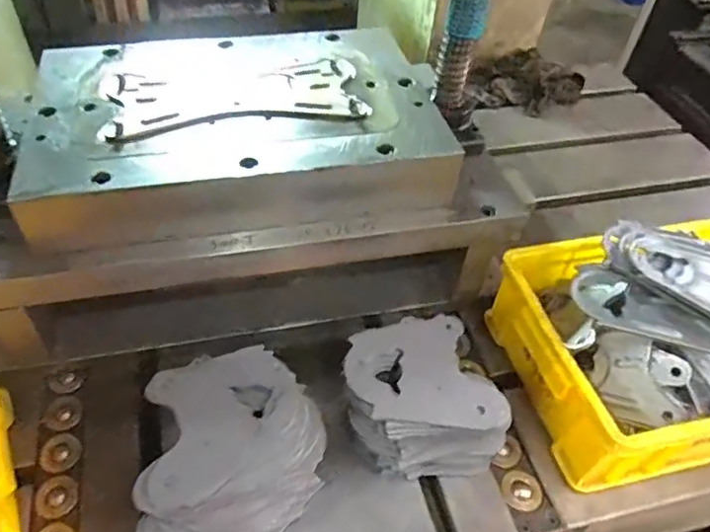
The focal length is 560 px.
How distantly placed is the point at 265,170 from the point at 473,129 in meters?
0.323

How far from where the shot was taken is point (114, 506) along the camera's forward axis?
603 mm

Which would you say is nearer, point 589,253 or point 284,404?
point 284,404

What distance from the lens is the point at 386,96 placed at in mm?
696

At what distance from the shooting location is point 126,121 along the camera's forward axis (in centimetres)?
60.8

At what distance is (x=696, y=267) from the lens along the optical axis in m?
0.664

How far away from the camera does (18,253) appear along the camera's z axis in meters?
0.574

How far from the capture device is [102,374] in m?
0.707

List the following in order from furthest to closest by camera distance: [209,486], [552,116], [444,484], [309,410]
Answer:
[552,116] > [444,484] > [309,410] > [209,486]

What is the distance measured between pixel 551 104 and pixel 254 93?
0.761 meters

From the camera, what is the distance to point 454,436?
1.932ft

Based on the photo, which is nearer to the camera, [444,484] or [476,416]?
[476,416]

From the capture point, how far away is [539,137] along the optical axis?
1160 millimetres

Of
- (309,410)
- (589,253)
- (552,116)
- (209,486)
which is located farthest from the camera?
(552,116)

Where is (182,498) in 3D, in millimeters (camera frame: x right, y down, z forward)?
(-153, 206, 496)

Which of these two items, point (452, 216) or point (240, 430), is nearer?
point (240, 430)

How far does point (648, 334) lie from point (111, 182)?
1.932 feet

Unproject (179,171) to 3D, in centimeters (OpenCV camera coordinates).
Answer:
(-18.2, -9.8, 57.3)

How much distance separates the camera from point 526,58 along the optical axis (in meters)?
1.268

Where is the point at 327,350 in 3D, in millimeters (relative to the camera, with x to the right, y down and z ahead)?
(-39, 117, 779)

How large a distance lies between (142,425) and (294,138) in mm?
376

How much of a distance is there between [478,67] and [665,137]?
0.412 meters

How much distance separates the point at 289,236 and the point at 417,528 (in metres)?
0.346
